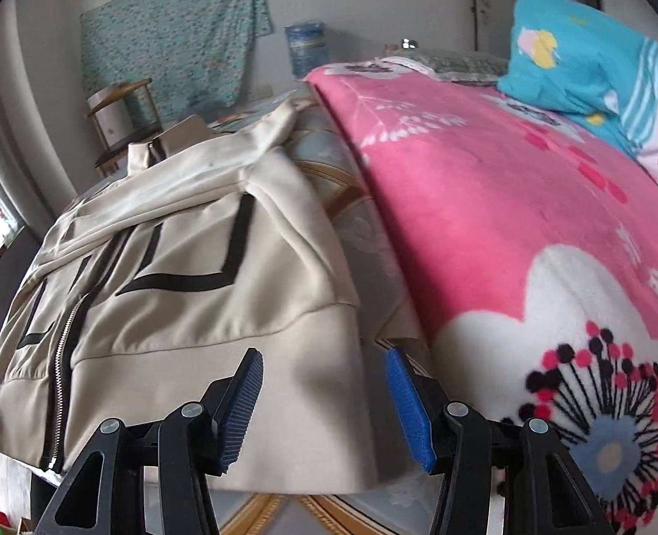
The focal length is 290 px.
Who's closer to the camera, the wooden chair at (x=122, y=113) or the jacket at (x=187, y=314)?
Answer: The jacket
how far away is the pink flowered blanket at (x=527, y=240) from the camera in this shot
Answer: 149 mm
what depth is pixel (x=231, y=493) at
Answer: 101 mm
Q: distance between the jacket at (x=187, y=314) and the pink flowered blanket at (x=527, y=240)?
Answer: 227 mm
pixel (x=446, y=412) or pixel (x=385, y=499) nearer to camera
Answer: Pixel (x=446, y=412)
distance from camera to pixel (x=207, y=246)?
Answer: 220 mm
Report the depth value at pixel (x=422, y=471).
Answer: 97 mm
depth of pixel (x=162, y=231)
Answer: 260 mm
